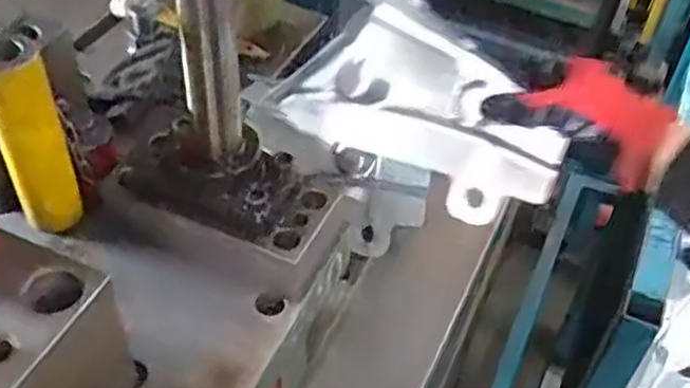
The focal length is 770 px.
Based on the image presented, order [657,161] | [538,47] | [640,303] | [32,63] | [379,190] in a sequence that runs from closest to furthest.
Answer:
[32,63], [657,161], [379,190], [640,303], [538,47]

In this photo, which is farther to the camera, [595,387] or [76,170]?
[595,387]

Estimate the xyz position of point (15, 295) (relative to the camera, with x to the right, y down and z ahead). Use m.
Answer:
(-0.165, 0.051, 0.391)

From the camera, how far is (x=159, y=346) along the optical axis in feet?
1.600

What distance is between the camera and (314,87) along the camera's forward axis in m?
0.547

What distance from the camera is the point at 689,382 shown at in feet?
3.412

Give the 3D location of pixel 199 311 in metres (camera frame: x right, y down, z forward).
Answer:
(-0.096, 0.077, 0.509)

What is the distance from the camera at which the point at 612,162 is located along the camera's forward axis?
0.553 meters

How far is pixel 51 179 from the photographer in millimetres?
519

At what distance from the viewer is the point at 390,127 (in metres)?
0.561

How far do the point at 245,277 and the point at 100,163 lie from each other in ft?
0.424

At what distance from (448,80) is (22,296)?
1.052ft

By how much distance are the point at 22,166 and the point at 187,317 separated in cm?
14.4

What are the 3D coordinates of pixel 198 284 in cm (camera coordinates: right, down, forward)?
(-9.9, 6.1, 52.3)

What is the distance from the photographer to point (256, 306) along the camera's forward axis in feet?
1.695

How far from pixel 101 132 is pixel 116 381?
0.189m

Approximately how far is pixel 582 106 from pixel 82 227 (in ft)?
1.177

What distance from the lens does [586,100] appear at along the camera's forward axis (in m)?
0.516

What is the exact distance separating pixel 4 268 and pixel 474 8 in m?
1.575

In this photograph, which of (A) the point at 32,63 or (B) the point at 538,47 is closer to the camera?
(A) the point at 32,63

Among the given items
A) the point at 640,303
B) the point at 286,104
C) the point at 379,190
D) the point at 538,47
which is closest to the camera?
the point at 286,104

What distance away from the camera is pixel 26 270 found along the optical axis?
400mm

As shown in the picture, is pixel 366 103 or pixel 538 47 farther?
pixel 538 47
